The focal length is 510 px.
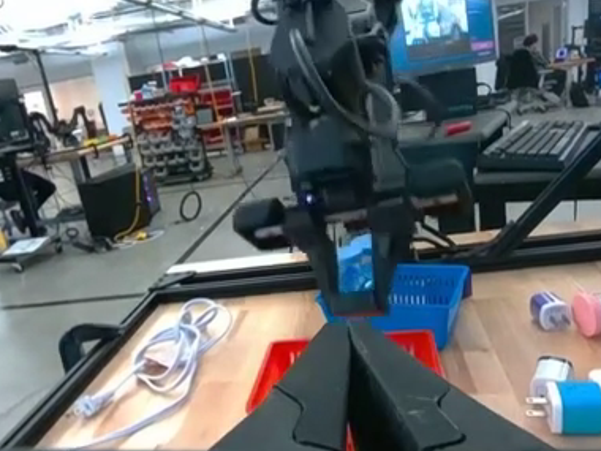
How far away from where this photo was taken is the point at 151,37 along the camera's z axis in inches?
202.27

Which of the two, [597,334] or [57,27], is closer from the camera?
[597,334]

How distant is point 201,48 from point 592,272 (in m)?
5.099

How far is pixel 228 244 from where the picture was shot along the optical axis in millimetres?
3754

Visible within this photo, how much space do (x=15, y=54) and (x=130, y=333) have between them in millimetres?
5393

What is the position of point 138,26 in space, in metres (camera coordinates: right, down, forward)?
(-1.578, -1.931, 5.056)

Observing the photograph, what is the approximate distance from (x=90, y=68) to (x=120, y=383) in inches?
208.56

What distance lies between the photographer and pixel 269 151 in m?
5.707

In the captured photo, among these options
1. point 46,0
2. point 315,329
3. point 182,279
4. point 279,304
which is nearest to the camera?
point 315,329

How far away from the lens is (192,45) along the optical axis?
518.9 centimetres

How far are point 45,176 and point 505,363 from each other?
507.6 cm

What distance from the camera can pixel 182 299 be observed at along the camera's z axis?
0.758m

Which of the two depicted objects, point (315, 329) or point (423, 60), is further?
point (423, 60)

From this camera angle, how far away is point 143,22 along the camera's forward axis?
16.586 feet

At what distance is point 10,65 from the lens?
5.076 meters

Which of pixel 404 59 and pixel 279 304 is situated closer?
pixel 279 304

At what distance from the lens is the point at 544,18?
4570 millimetres

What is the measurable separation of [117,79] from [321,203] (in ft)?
17.694

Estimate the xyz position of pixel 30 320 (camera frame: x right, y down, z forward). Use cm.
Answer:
(-161.0, 56.7, 301.2)

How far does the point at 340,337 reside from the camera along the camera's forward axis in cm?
9.3

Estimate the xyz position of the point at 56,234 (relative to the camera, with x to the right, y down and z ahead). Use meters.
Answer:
(-2.094, 0.084, 4.367)

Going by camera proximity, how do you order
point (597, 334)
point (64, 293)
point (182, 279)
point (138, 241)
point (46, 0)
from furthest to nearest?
point (46, 0), point (138, 241), point (64, 293), point (182, 279), point (597, 334)

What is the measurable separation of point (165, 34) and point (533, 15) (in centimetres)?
343.2
